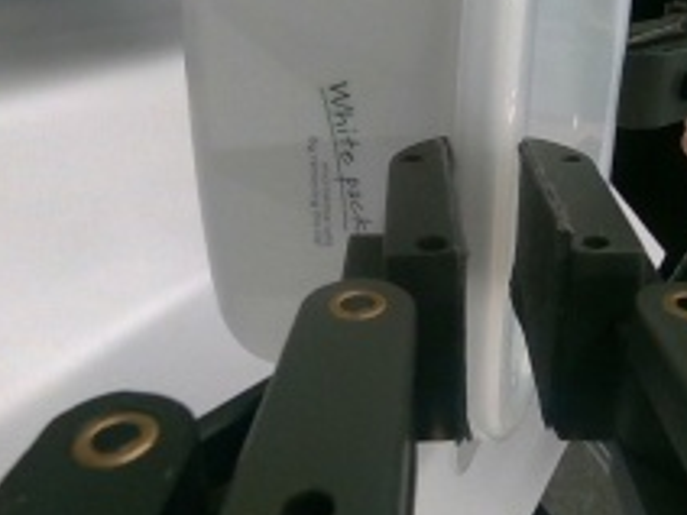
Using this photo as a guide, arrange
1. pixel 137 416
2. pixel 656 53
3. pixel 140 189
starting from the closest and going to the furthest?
pixel 137 416
pixel 656 53
pixel 140 189

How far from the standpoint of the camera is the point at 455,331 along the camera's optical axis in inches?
3.29

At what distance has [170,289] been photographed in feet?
0.915

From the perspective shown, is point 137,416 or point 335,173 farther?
point 335,173

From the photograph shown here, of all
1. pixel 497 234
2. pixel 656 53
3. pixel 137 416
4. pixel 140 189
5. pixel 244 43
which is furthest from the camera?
pixel 140 189

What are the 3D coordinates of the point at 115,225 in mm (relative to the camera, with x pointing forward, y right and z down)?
(278, -85, -13)

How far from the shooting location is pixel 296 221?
16.3cm

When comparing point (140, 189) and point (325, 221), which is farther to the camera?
point (140, 189)

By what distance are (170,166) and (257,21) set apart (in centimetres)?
17.0

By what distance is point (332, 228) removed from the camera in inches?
6.27

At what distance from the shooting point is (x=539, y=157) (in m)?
0.102

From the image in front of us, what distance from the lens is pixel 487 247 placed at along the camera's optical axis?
117mm

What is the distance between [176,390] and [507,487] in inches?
6.46

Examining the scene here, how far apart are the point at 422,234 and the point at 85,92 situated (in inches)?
9.95

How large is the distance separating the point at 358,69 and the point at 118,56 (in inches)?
8.44

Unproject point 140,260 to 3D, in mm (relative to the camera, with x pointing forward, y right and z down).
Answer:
(278, -75, 1)

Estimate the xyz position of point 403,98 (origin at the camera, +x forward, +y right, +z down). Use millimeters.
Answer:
(132, 12, -30)

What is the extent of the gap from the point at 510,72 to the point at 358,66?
3.7 cm

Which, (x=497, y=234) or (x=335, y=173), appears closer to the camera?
(x=497, y=234)

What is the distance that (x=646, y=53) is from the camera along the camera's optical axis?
19.0cm

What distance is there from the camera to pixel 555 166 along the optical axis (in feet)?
0.325

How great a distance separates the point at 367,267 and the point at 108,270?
199 millimetres

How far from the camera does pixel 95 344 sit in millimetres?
252
